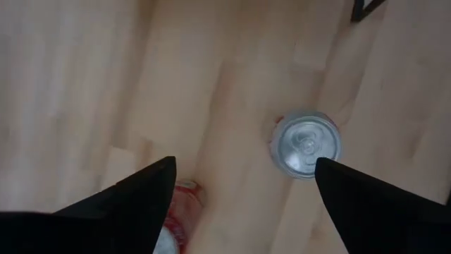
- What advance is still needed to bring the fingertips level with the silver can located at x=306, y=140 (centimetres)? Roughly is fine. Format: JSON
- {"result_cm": 8}
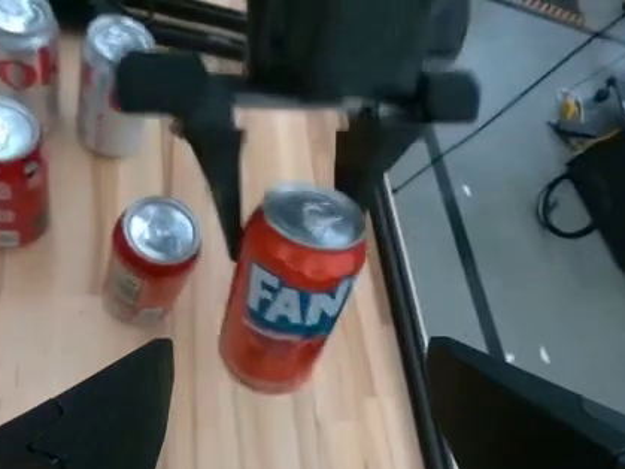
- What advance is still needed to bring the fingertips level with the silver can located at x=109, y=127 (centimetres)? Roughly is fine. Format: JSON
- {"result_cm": 37}
